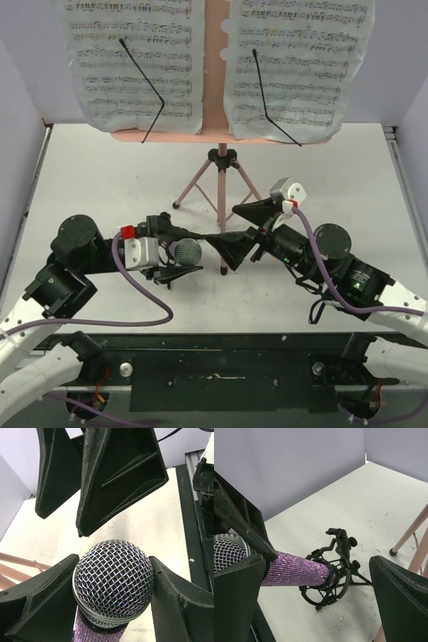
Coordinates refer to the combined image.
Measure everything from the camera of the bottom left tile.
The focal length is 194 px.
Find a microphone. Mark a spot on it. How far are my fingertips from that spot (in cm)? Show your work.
Where the fingertips would meet: pixel (113, 559), depth: about 14.9 cm
Microphone: pixel (113, 577), depth: about 9.8 cm
Forward = object depth - fingertip depth = 9.8 - 14.9 = -5.1 cm
Right of the fingertips: about 0.2 cm
Down from the fingertips: about 0.3 cm
Straight-line distance = sqrt(forward^2 + right^2 + down^2) = sqrt((-5.1)^2 + 0.2^2 + 0.3^2) = 5.1 cm
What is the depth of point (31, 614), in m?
0.07
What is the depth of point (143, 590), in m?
0.10
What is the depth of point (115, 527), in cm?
62.0
